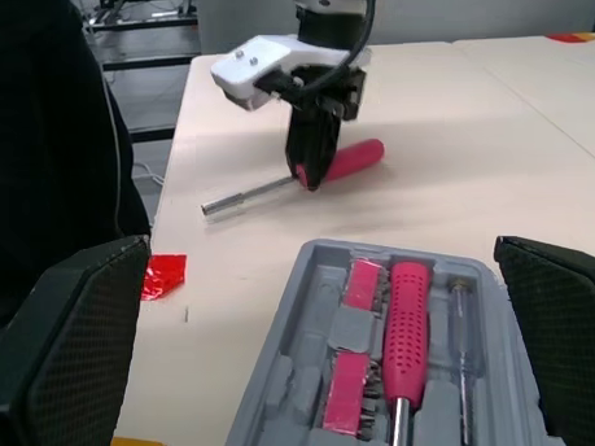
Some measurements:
Can you tell if the spot at (31, 300) is more than 0.03 m away from the camera? Return a boolean.
true
How far is the spot at (529, 294) from where the picture was taken?
0.091 m
How far is the spot at (288, 234) from where the picture was taken?
0.377 m
Compare the spot at (402, 281) with the spot at (438, 440): which one is closer to the camera?
the spot at (438, 440)
